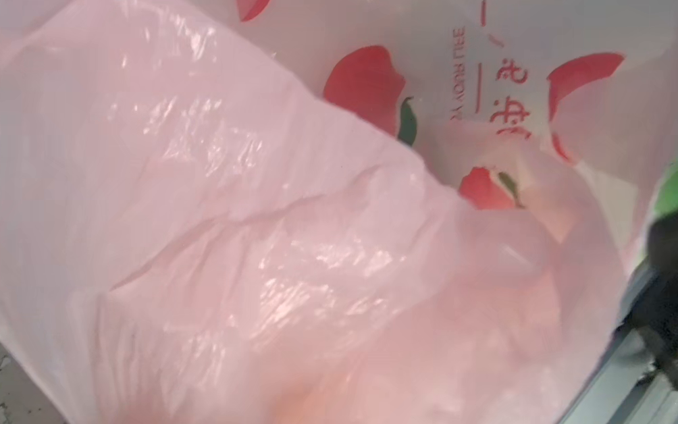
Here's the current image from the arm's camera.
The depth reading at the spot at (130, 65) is 3.3 in.
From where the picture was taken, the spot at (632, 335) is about 12.6 in away.
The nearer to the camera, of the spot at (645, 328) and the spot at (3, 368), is the spot at (3, 368).
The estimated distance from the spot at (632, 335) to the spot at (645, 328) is 0.3 in.
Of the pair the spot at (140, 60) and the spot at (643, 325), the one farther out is the spot at (643, 325).
